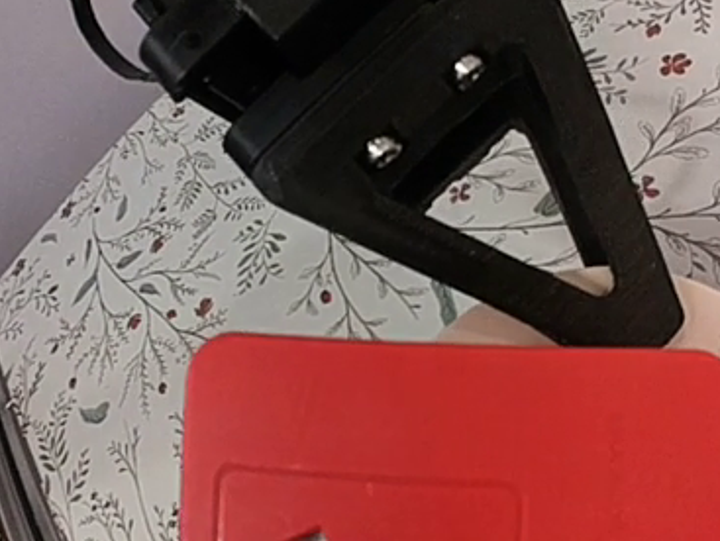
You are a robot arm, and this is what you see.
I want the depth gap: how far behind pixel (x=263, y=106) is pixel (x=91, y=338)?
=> 28.0 cm
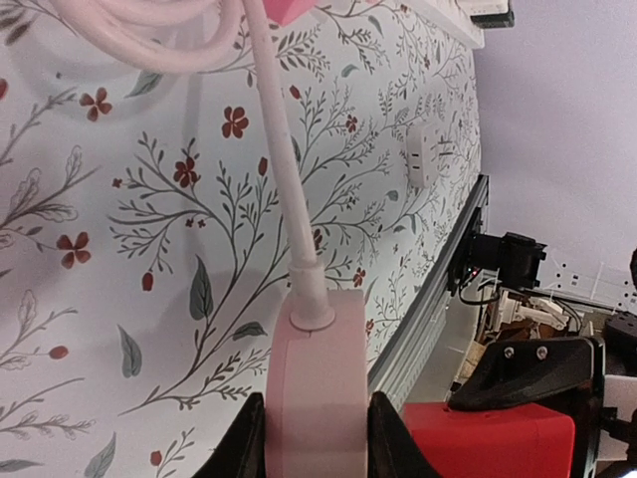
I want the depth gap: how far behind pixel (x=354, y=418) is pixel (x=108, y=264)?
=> 3.9 cm
